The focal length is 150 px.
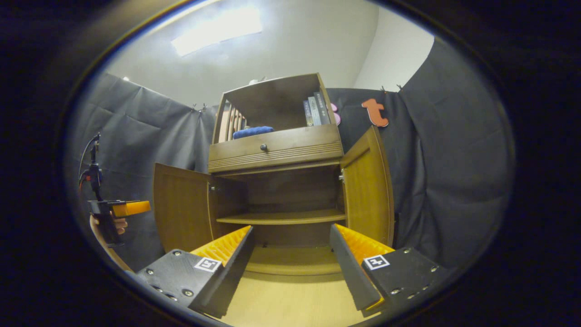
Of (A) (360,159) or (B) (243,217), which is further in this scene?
(B) (243,217)

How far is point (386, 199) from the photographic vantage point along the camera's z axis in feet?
0.638

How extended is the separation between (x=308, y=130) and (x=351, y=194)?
304 mm

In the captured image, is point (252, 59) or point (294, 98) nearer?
point (294, 98)

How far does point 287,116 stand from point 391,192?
986 mm

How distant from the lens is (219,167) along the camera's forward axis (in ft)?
1.828

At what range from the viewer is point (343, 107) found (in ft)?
3.186

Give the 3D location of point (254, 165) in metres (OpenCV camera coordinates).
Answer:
(-0.136, -0.006, 0.532)

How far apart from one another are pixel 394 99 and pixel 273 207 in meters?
1.438

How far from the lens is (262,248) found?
82.1 cm

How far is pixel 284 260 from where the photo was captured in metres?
0.622

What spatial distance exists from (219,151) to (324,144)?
43.8 centimetres

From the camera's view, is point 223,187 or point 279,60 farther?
point 279,60

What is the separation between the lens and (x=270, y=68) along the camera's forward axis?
1719mm

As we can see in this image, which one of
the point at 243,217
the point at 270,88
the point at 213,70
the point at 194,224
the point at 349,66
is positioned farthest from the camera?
the point at 349,66

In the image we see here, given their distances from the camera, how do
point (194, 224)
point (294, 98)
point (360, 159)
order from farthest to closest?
point (294, 98), point (194, 224), point (360, 159)

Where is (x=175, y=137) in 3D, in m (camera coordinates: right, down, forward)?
(-0.820, -0.238, 0.780)

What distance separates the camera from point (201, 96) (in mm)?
1856

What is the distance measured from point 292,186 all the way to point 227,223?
46.3 cm

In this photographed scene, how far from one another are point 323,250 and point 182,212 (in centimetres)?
76.8

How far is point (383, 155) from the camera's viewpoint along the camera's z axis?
0.204m

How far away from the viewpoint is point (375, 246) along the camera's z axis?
0.280 feet

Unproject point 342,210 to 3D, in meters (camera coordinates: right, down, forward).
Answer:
(0.232, 0.220, 0.603)
